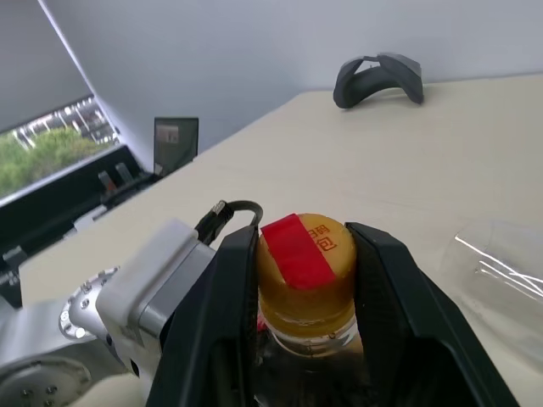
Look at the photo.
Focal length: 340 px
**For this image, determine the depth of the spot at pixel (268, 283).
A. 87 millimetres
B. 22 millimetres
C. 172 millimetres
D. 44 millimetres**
A.

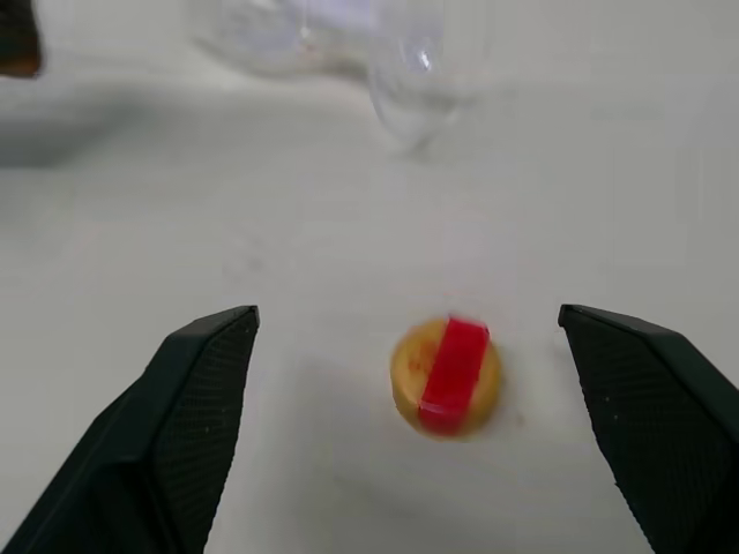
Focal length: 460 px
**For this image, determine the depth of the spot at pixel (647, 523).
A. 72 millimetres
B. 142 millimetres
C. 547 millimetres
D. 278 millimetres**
A.

